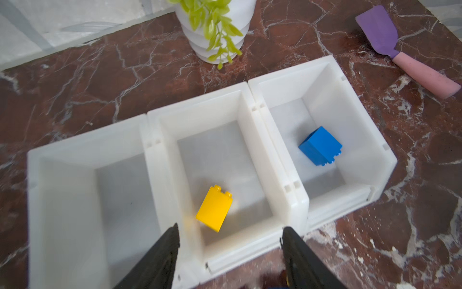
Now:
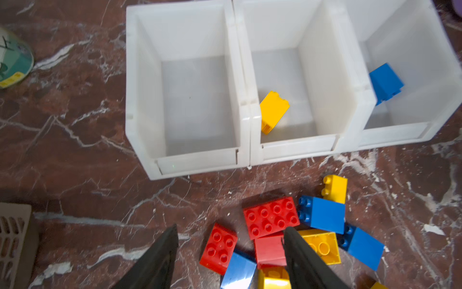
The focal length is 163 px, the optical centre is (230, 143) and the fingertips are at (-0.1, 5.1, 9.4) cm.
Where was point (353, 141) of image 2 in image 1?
[302, 228]
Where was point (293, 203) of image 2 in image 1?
out of view
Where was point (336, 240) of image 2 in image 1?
out of view
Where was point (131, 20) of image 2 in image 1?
[35, 166]
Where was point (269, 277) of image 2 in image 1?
out of view
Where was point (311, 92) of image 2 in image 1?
[257, 168]
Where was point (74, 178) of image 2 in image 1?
out of view
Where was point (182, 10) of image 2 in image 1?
[94, 138]
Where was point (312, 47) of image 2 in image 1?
[246, 127]
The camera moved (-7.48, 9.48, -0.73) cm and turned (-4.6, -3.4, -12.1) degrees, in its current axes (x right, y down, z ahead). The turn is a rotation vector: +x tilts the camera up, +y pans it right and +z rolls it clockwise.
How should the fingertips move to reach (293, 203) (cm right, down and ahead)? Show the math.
Same point in image 1: out of view, so can't triangulate
Estimated depth ≈ 20.6 cm
Right of the camera ≈ 8.0 cm
Down from the camera ≈ 7.1 cm
From the fingertips = (right, down, depth) - fingertips = (8.0, 7.1, 20.6) - (-0.1, 5.1, 9.4) = (8.1, 2.0, 11.2) cm
Between the fingers? no
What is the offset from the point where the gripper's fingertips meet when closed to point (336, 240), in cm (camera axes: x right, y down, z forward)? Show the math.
Same point in image 1: out of view, so can't triangulate
Estimated depth ≈ 19.5 cm
Right of the camera ≈ 12.7 cm
Down from the camera ≈ 10.9 cm
From the fingertips = (right, down, depth) - fingertips = (12.7, 10.9, 19.5) - (-0.1, 5.1, 9.4) = (12.8, 5.8, 10.1) cm
Between the fingers? no
